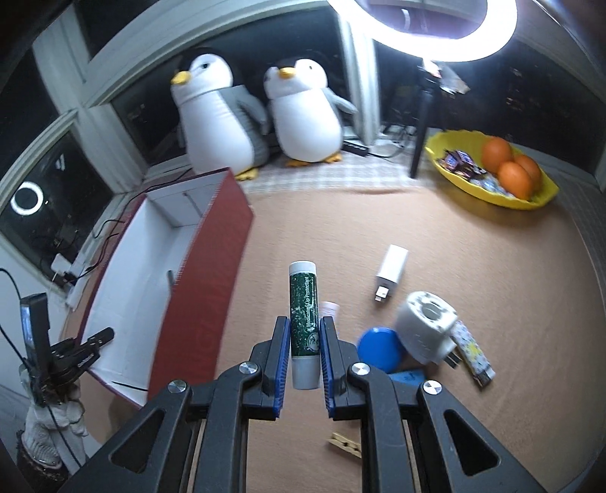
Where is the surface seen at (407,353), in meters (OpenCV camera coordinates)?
(0.112, 0.097, 0.223)

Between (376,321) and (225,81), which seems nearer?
(376,321)

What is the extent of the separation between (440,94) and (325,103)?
206mm

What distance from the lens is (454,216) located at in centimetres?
30.2

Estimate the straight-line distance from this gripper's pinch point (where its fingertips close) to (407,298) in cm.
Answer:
12.7

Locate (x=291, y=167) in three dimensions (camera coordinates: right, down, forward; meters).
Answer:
(-0.026, -0.194, 0.445)

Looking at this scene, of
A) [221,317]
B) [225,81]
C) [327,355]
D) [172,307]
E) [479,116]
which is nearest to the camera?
[327,355]

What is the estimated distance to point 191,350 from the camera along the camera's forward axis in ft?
0.693

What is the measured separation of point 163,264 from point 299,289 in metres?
0.349

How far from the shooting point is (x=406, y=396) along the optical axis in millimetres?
66

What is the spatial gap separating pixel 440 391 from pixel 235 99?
0.478m

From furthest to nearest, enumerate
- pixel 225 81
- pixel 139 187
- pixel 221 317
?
pixel 139 187
pixel 225 81
pixel 221 317

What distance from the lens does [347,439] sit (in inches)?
7.00

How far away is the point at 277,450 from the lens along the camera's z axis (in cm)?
18.9

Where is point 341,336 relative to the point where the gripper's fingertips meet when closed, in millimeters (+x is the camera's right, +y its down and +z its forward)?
(40, 44, 120)

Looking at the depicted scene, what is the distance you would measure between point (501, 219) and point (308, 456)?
1.425 feet

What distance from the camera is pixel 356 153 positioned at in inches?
16.93

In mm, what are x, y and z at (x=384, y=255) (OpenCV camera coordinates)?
(106, -11, 294)

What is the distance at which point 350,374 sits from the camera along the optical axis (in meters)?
0.075

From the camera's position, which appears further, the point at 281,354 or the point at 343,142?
the point at 343,142

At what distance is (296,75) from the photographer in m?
0.292

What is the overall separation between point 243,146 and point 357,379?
44.2 centimetres

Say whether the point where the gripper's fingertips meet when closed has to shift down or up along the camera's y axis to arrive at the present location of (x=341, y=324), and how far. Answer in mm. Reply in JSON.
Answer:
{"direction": "down", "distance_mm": 33}

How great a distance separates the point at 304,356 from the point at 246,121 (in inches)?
16.95

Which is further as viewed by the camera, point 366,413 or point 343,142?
point 343,142

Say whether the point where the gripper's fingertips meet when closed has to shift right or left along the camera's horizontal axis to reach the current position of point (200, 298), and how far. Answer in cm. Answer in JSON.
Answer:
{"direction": "left", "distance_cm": 11.3}

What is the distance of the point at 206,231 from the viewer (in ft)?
0.816
